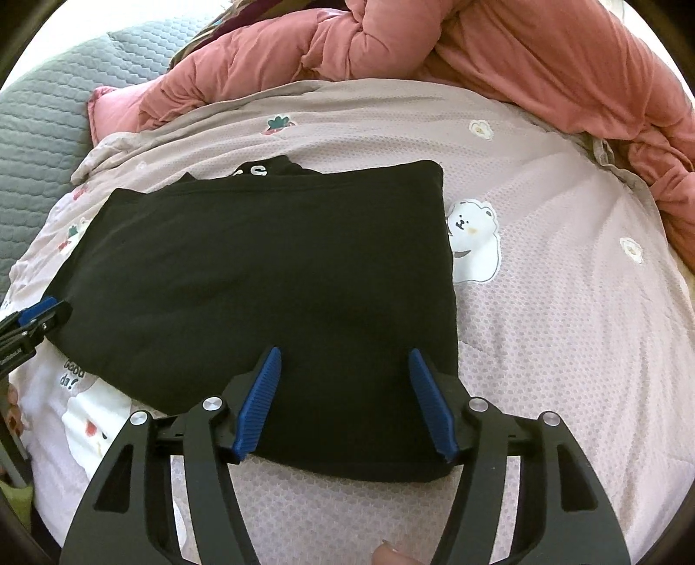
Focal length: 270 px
distance from camera to the spot at pixel (350, 362) ... 5 inches
the spot at pixel (319, 266) depth value ... 6 inches
more distant: the spot at pixel (561, 191) or the spot at pixel (226, 106) ... the spot at pixel (226, 106)
the spot at pixel (193, 364) z-depth ... 5 inches
proximity winner the spot at pixel (172, 158) vs the spot at pixel (377, 510) ... the spot at pixel (377, 510)
